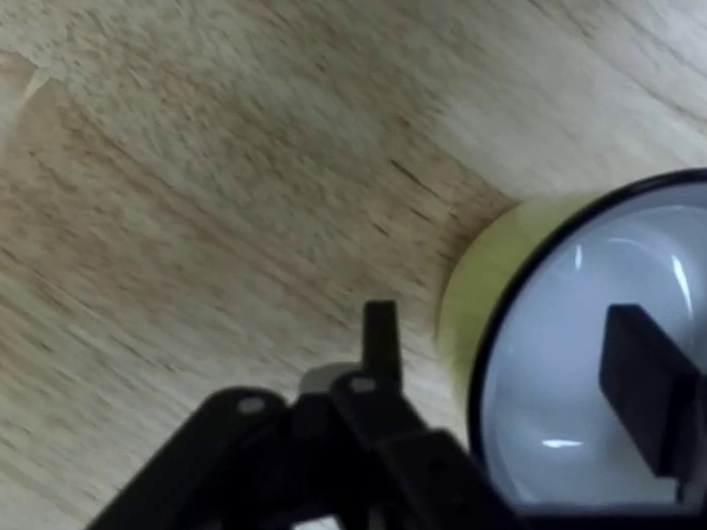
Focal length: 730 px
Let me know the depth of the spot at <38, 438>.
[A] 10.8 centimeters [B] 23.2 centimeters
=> [B]
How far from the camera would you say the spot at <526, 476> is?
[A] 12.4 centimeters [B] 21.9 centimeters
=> [B]
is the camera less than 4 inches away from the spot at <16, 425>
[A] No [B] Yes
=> [A]
